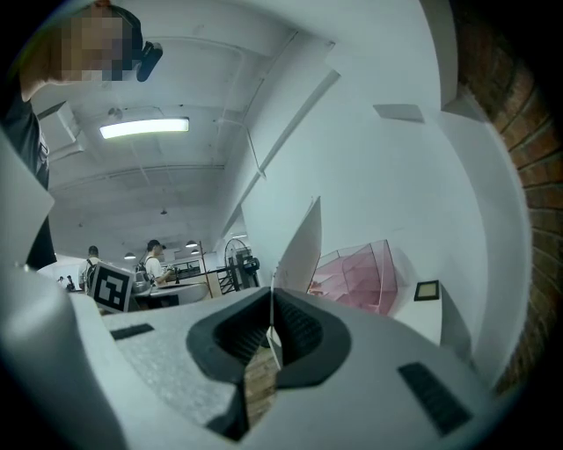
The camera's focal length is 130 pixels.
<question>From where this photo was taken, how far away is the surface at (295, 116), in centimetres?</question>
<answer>Approx. 91 centimetres.</answer>
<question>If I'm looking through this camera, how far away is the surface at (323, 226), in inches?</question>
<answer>Approx. 37 inches.</answer>
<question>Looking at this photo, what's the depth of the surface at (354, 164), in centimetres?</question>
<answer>Approx. 67 centimetres.</answer>
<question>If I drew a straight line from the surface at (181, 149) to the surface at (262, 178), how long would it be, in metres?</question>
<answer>Approx. 1.95 metres.</answer>
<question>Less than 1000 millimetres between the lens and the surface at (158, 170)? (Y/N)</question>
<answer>N.</answer>
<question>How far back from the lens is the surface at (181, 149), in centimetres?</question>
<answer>Approx. 204 centimetres.</answer>
